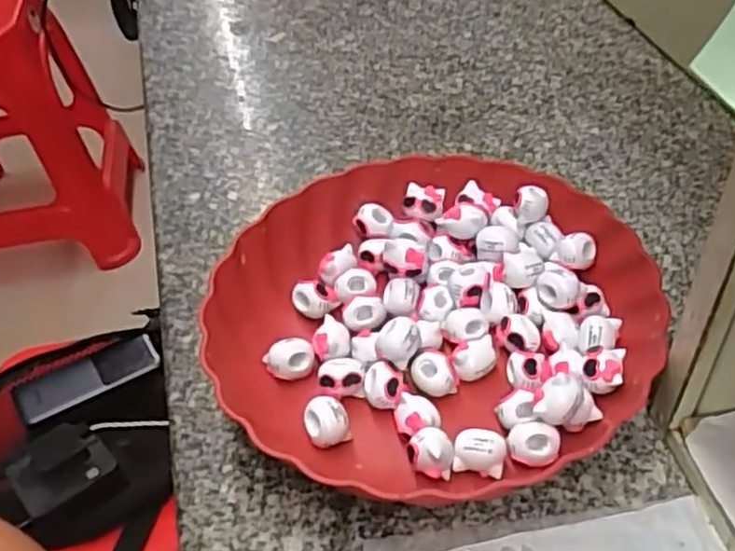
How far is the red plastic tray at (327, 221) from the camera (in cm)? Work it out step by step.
Edge pixels: (198, 324), (670, 324)
Real size ~ 26.7 cm
Size in pixels = 670 - 198 = 472 px
Focal length ~ 740 px
Depth = focal length * real size / size in pixels = 740 * 26.7 / 472 = 41.9 cm
